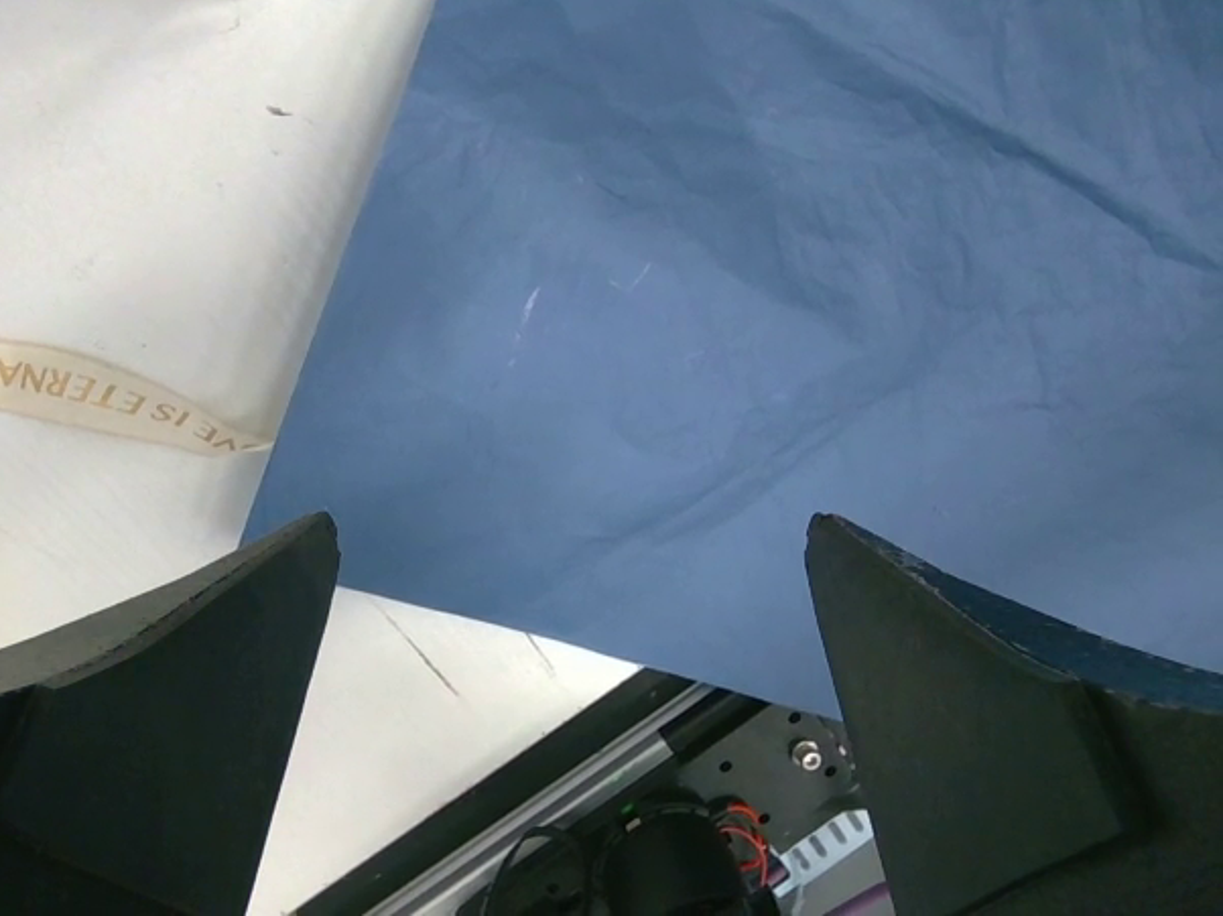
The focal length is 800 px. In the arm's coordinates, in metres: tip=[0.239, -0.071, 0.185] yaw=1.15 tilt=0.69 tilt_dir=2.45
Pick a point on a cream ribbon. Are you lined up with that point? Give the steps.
Cream ribbon: pixel (25, 378)
Spot straight below the gripper: (482, 393)
Error right in the image ≈ -0.159 m
Error up in the image ≈ 0.011 m
Image right, in the arm's axes = (cos(yaw), sin(yaw)) = (cos(1.15), sin(1.15)) = (0.408, 0.913)
Image up, in the arm's axes = (-sin(yaw), cos(yaw)) = (-0.913, 0.408)
Move = error right * image right + error up * image up = -0.159 * (0.408, 0.913) + 0.011 * (-0.913, 0.408) = (-0.075, -0.141) m
Target = tip + move = (0.239, -0.071) + (-0.075, -0.141) = (0.164, -0.212) m
Length of the move = sqrt((-0.075)^2 + (-0.141)^2) = 0.160 m
Lined up (within 0.02 m)? 0.160 >= 0.02, so no
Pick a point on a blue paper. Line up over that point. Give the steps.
Blue paper: pixel (746, 236)
Spot straight below the gripper: (482, 393)
Error right in the image ≈ 0.105 m
Error up in the image ≈ 0.058 m
Image right, in the arm's axes = (cos(yaw), sin(yaw)) = (cos(1.15), sin(1.15)) = (0.408, 0.913)
Image up, in the arm's axes = (-sin(yaw), cos(yaw)) = (-0.913, 0.408)
Move = error right * image right + error up * image up = 0.105 * (0.408, 0.913) + 0.058 * (-0.913, 0.408) = (-0.010, 0.120) m
Target = tip + move = (0.239, -0.071) + (-0.010, 0.120) = (0.229, 0.049) m
Length of the move = sqrt((-0.010)^2 + 0.120^2) = 0.120 m
Lined up before moving (within 0.02 m)? 0.120 >= 0.02, so no
